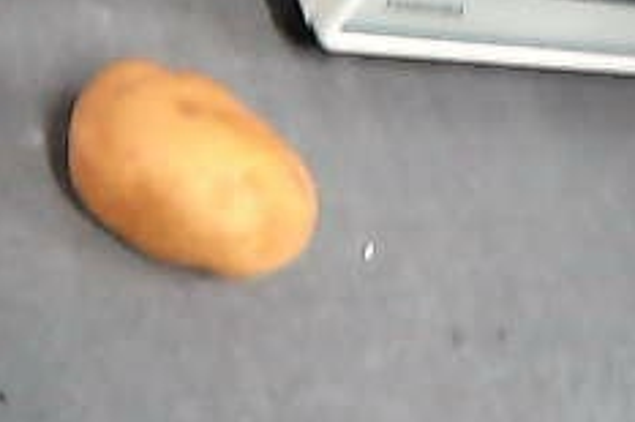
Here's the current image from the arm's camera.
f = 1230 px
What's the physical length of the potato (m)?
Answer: The longest measurement of the potato is around 0.091 m.
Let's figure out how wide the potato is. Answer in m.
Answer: The potato measures 0.063 m across.
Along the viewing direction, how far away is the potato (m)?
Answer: The z-distance from the camera to the potato is 0.422 m.
